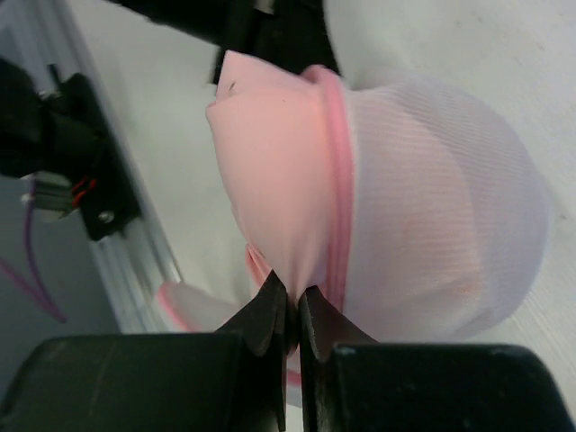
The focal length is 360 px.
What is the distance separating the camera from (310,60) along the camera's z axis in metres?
0.205

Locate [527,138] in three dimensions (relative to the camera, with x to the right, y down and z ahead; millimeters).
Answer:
(176, -63, 265)

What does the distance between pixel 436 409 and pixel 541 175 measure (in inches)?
11.47

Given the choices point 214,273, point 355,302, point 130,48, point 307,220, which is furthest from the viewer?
point 130,48

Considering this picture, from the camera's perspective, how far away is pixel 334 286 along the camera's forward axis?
0.129 meters

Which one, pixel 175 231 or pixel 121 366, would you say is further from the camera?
pixel 175 231

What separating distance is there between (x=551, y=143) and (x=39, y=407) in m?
0.321

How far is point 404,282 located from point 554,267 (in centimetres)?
17.9

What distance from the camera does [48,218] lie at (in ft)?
1.384

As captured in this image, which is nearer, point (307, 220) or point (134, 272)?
point (307, 220)

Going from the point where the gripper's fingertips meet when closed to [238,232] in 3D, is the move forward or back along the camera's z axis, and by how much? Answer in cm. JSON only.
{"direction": "forward", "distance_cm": 18.9}

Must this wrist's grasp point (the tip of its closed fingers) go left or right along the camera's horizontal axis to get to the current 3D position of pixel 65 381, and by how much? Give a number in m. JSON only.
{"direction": "left", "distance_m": 0.019}

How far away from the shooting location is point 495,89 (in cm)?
27.5

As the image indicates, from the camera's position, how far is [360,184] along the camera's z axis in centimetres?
12.2

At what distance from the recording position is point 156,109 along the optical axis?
0.385 meters

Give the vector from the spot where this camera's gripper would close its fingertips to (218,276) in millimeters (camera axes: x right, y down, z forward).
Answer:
(-73, 35, 192)

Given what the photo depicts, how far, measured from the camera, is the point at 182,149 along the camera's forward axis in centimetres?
36.9

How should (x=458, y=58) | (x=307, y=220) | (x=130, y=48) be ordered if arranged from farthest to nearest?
(x=130, y=48) → (x=458, y=58) → (x=307, y=220)

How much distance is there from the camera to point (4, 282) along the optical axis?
0.442m

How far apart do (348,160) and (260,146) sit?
0.031 meters

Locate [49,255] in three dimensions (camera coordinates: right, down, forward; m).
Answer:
(-0.296, 0.040, 0.421)

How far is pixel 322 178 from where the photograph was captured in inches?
4.65

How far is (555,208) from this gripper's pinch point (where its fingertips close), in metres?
0.221

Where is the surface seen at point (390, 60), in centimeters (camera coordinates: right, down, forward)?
(8.2, -13.9, 30.4)

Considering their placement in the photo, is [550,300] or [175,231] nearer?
[550,300]

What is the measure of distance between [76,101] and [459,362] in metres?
0.491

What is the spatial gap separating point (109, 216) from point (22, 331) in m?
0.198
